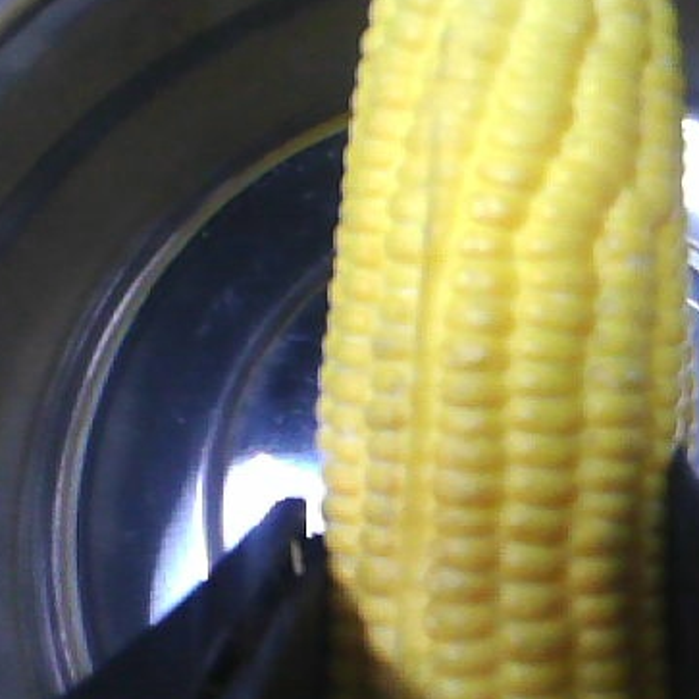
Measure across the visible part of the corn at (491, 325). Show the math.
Real size ≈ 4.2 cm
Edges: (328, 325), (686, 325)
Size in pixels = 686 - 328 = 358 px
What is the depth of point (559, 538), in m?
0.097
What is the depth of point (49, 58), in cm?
15.6
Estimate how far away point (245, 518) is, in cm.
19.8
